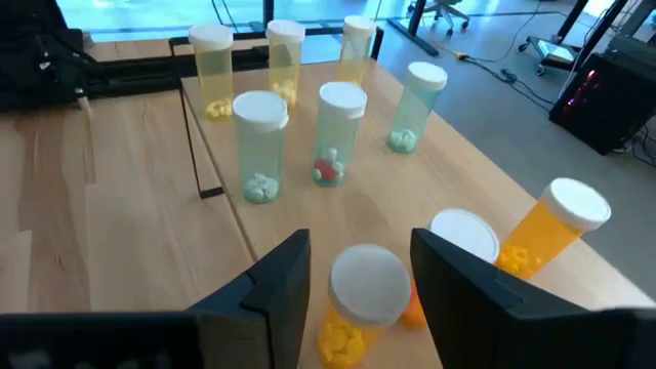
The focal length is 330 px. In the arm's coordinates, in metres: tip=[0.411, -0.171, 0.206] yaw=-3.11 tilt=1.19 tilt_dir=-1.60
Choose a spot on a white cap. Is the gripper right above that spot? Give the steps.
White cap: pixel (370, 280)
Where the gripper would land: (364, 249)
Offset right in the image ≈ 0.002 m
Offset up in the image ≈ -0.011 m
Image right, in the arm's axes = (cos(yaw), sin(yaw)) = (cos(-3.11), sin(-3.11)) = (-1.000, -0.032)
Image up, in the arm's axes = (-sin(yaw), cos(yaw)) = (0.032, -1.000)
Move = offset right × image right + offset up × image up = 0.002 × (-1.000, -0.032) + (-0.011) × (0.032, -1.000) = (-0.002, 0.011) m
Target = tip + move = (0.411, -0.171) + (-0.002, 0.011) = (0.409, -0.160) m
Distance to move = √((-0.002)² + 0.011²) = 0.011 m
Lined up (within 0.02 m)? 0.011 < 0.02, so yes
